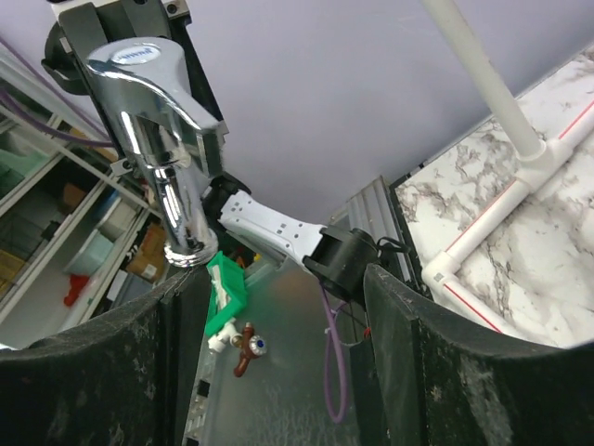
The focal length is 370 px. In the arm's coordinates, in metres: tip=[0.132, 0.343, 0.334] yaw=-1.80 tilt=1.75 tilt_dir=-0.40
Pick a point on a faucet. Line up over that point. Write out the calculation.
Faucet: at (159, 138)
Going straight down, the gripper lands at: (285, 273)
Gap right in the image ≈ 0.010 m, ignoring height (the point only appears left of the landing spot because of the viewpoint)
Gap up in the image ≈ 0.005 m
Image right, in the arm's axes = (cos(yaw), sin(yaw)) = (cos(-1.80), sin(-1.80)) = (-0.227, -0.974)
Image up, in the arm's axes = (-sin(yaw), cos(yaw)) = (0.974, -0.227)
Move = gap right × image right + gap up × image up = 0.010 × (-0.227, -0.974) + 0.005 × (0.974, -0.227) = (0.003, -0.011) m
New position = tip + move = (0.132, 0.343) + (0.003, -0.011) = (0.135, 0.332) m
Distance to move = √(0.003² + (-0.011)²) = 0.011 m
Lined up to begin with (within 0.02 m)? 0.011 < 0.02, so yes
